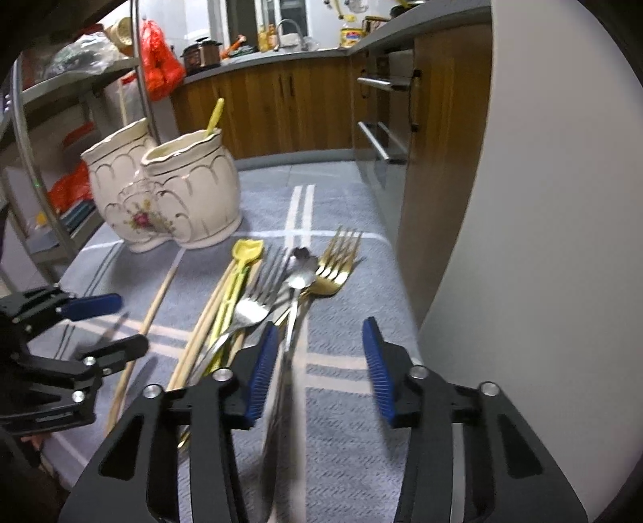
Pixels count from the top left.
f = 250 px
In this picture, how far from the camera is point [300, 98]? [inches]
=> Roughly 50.2 inches.
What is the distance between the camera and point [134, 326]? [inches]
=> Roughly 6.1 inches.
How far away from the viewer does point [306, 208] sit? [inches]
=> Roughly 9.7 inches.
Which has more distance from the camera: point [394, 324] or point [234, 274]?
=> Point [234, 274].
